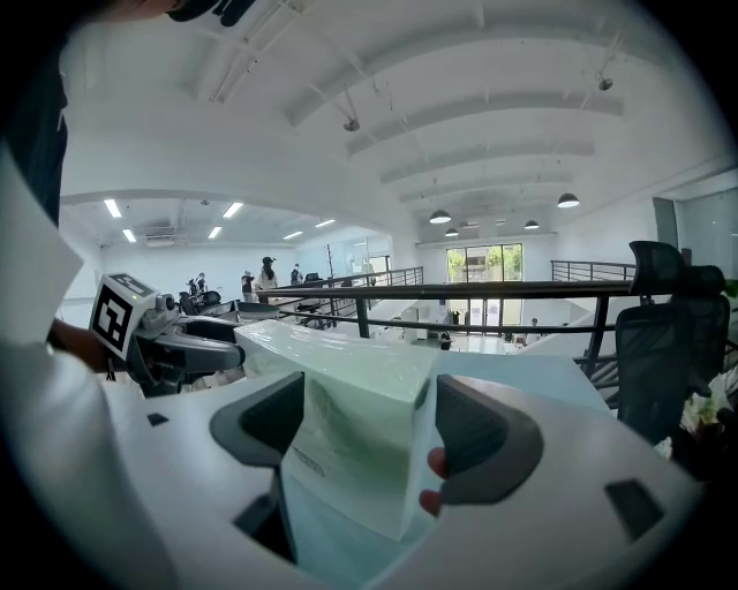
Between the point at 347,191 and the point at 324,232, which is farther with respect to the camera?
the point at 324,232

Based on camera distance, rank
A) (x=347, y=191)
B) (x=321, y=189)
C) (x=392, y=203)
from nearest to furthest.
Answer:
(x=321, y=189) < (x=347, y=191) < (x=392, y=203)

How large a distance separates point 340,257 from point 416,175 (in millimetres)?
3650

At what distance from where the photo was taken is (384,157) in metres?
3.328

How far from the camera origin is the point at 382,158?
3357mm

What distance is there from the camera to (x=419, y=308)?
291.92 inches

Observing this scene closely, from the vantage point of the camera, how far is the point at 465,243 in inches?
231.83

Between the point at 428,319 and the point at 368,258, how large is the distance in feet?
12.720

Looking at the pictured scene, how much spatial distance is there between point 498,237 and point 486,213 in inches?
39.14

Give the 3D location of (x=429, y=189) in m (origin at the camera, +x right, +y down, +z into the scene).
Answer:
(1.798, -2.966, 4.594)

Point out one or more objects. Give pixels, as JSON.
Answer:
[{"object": "box", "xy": [347, 385]}]

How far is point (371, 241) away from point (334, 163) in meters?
2.934

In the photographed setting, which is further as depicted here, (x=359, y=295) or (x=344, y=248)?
(x=344, y=248)

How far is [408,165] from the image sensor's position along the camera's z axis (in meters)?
3.675

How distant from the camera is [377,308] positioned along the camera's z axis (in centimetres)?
432.6

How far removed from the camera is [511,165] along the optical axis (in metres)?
2.973

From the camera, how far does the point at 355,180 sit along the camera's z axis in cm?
356.3

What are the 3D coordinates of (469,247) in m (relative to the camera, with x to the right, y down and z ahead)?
(3.804, -1.583, 5.914)
